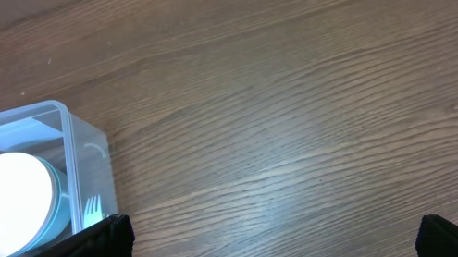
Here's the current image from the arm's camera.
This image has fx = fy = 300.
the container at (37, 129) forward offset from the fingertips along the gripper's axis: 26.1 centimetres
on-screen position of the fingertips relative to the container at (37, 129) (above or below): below
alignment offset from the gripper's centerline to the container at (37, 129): left by 29.4 centimetres / down by 9.2 centimetres
